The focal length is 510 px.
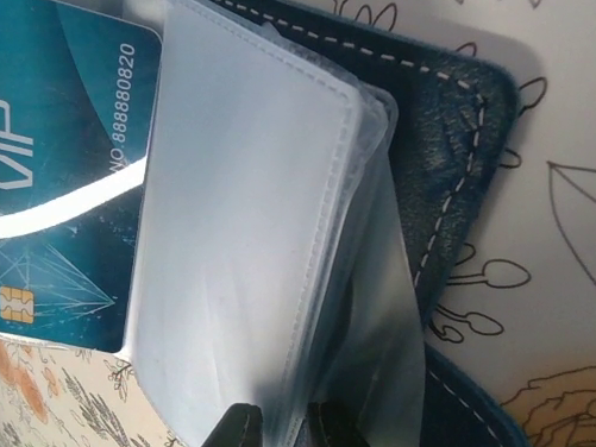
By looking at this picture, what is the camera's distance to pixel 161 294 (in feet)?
0.37

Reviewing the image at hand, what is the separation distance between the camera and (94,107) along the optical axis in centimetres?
10.1

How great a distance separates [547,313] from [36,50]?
0.10 m

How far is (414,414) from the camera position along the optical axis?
0.08 metres

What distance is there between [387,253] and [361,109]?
21 mm

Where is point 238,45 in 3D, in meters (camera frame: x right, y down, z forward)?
(-0.009, -0.027, 0.078)

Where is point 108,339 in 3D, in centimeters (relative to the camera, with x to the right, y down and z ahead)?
(-5.0, 3.0, 13.1)

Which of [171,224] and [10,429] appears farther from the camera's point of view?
[10,429]

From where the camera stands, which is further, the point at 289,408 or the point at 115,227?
the point at 115,227

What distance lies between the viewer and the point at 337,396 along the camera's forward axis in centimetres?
8.6

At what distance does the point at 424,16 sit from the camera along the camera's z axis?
0.215 feet

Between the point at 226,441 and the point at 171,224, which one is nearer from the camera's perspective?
the point at 226,441

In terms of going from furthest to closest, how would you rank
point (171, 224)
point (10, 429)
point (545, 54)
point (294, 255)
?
point (10, 429) → point (171, 224) → point (294, 255) → point (545, 54)

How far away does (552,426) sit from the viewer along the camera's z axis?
6.9 cm

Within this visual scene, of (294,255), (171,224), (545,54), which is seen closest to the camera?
(545,54)

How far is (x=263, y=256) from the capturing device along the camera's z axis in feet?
0.27

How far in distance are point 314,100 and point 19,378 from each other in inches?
9.83

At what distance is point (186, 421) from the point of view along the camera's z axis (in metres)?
0.12

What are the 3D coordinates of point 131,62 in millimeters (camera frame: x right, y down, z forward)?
(-32, -30, 97)

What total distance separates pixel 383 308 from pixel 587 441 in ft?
0.10

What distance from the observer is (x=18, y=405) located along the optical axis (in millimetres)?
271

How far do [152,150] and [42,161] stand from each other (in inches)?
0.97
